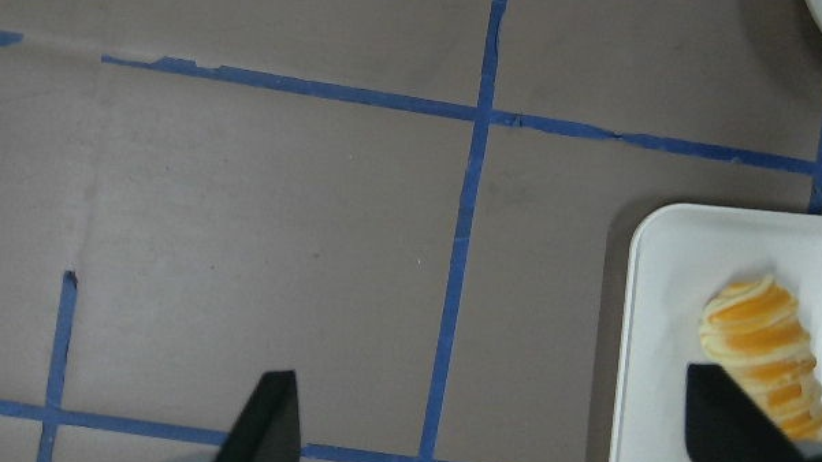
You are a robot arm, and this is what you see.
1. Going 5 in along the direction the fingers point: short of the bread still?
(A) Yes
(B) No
A
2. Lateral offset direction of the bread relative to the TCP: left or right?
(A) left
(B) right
B
